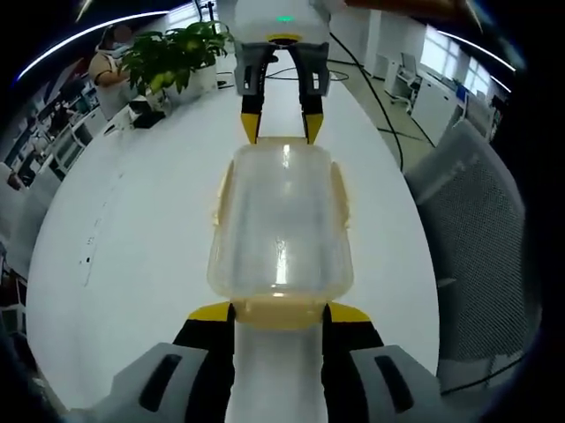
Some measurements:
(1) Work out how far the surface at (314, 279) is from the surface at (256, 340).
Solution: They're about 9.1 centimetres apart.
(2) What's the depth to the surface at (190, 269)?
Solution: I'd estimate 20.8 centimetres.
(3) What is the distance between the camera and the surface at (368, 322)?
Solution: About 7.8 centimetres.
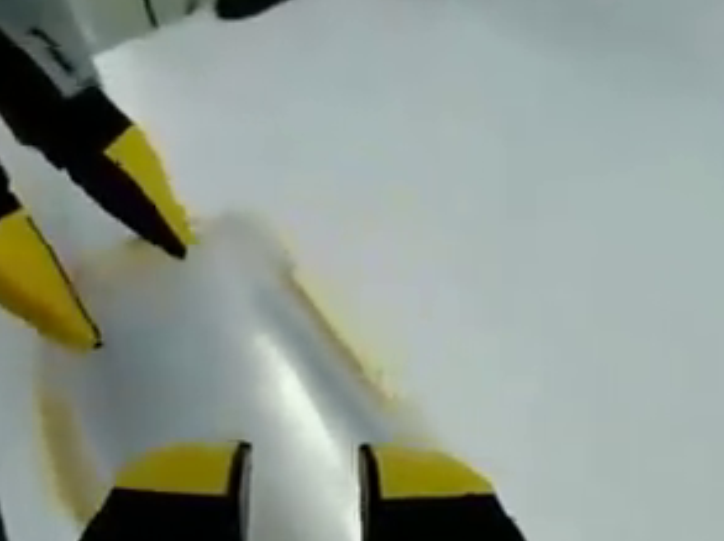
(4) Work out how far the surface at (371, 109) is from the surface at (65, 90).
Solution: They're about 25.1 centimetres apart.
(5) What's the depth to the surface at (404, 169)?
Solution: I'd estimate 32.7 centimetres.
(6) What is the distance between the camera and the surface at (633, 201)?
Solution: About 29.4 centimetres.
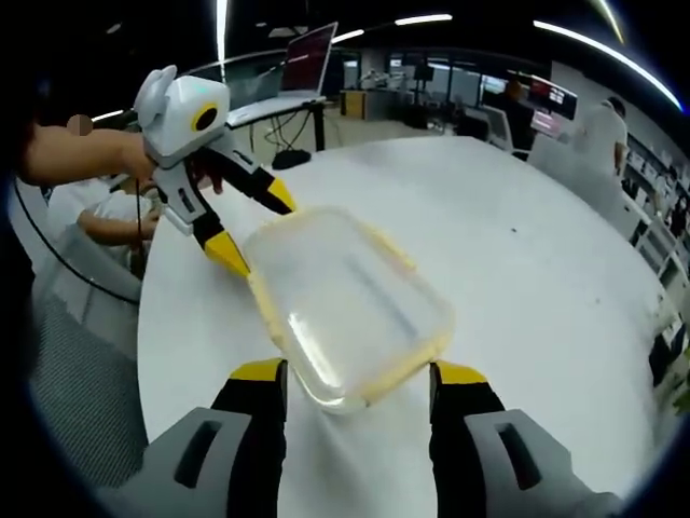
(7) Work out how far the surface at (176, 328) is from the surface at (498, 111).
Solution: They're about 245.0 centimetres apart.
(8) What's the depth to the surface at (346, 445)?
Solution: I'd estimate 13.4 centimetres.
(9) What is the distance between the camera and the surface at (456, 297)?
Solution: About 23.2 centimetres.
